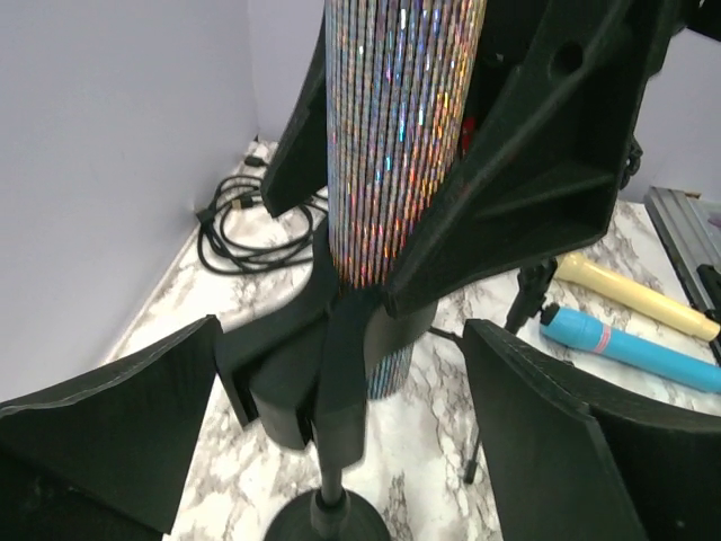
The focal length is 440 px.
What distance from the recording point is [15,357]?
0.374 m

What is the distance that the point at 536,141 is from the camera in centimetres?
12.5

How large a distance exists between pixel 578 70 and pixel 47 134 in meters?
0.414

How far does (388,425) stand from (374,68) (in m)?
0.406

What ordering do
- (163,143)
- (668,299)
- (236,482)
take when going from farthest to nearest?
(668,299)
(163,143)
(236,482)

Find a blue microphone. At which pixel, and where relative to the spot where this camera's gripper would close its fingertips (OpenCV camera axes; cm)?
(631, 351), offset (32.0, 6.9, 36.3)

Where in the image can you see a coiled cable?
[242,231]

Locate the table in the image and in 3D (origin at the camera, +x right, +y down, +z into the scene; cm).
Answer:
[439,452], at (7.6, 17.6, 43.9)

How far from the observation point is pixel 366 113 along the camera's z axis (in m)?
0.110

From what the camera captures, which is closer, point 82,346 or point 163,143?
point 82,346

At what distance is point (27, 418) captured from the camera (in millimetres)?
68

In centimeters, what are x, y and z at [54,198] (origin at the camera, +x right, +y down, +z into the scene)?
(-27.2, -6.8, 38.4)

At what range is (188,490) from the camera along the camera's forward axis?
395mm

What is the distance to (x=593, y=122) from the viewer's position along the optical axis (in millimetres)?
129

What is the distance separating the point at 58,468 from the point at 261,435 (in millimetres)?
392

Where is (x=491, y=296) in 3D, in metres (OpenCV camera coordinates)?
(0.173, 0.028, 0.594)

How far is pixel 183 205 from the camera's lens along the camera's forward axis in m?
0.612

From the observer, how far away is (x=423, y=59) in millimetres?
101

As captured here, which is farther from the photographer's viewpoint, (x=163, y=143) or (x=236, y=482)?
(x=163, y=143)

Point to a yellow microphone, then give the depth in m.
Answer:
[637,295], 0.580 m

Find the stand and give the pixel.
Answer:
(328, 522)

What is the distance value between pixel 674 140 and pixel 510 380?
33.45 inches
